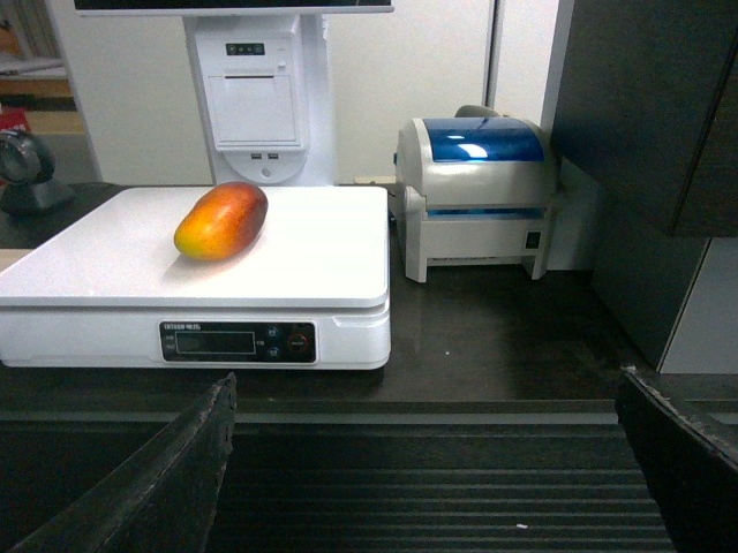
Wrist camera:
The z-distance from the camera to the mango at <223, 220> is 40.9 centimetres.
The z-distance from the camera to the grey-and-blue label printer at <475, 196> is 51.4 centimetres.
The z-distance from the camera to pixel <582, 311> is 52.2 centimetres.
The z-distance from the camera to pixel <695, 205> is 29.2 centimetres.
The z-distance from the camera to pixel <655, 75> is 31.8 centimetres.
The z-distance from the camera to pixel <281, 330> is 38.5 centimetres.
